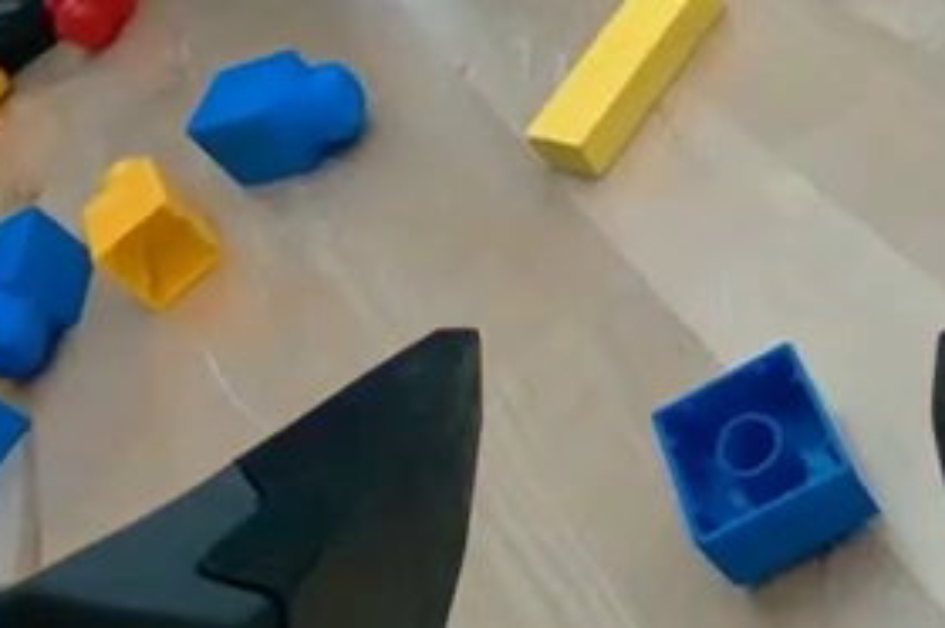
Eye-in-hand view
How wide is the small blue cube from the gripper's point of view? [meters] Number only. 0.033
